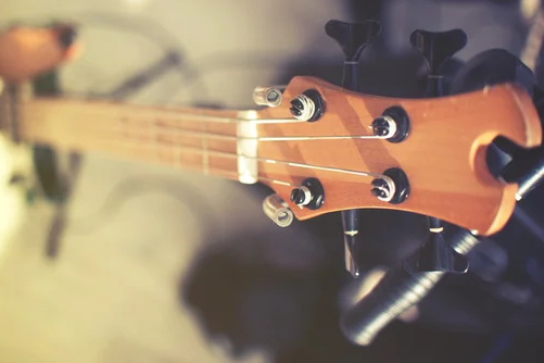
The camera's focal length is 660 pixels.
Work out how far the guitar neck is from the camera's viewpoint. Measure in mm. Answer: 541
Work out how far the point at x=81, y=179 is from the camera's viewpoint. Measure in mm. Answer: 751
Work out how far the tuning post at x=391, y=186 is from the camera's viewpoint. Measure in mm. Answer: 368
Work out how far the guitar headstock at x=390, y=151 is from the camera's viewpoint. Measure in mm. Answer: 378
